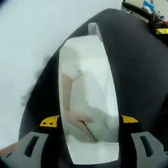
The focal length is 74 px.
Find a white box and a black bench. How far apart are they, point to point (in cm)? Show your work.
White box: at (88, 87), depth ≈ 8.5 cm
Black bench: at (142, 70), depth ≈ 14.9 cm
Difference in the image plane ≈ 14.4 cm
Depth difference = 14.9 - 8.5 = 6.4 cm
Straight-line distance = √(difference in the image plane² + depth difference²) = √(14.4² + 6.4²) = 15.8 cm
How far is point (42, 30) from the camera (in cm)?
11.9
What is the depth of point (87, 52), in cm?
9.9
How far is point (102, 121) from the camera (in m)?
0.074
